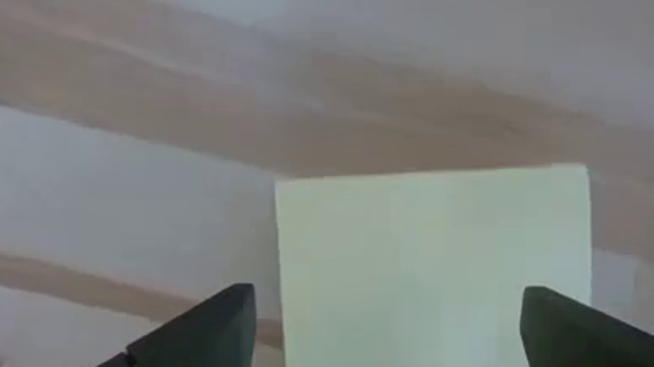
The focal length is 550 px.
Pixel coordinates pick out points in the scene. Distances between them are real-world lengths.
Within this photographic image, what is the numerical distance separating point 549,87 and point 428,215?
53 mm

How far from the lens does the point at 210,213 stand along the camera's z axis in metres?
0.142

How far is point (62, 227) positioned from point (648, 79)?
0.166 m

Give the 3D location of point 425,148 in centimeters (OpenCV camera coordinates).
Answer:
(2.7, -0.9, 14.8)

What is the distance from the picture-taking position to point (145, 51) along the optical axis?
0.477 ft

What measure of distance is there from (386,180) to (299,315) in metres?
0.040

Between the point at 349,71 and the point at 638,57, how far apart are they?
8.4 centimetres

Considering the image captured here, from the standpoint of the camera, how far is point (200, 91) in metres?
0.145

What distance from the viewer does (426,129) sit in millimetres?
149

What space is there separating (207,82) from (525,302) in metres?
0.096

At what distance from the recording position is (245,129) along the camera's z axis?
145mm

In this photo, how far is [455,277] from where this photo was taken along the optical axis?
5.34 inches

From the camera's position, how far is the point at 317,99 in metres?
0.147

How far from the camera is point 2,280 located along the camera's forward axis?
13.7cm

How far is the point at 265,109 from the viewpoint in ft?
0.479

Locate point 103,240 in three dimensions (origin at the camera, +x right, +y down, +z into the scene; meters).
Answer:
(-0.057, 0.015, 0.140)

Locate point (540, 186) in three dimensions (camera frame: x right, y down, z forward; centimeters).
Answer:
(5.5, 0.1, 13.9)

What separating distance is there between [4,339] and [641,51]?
18.9 cm
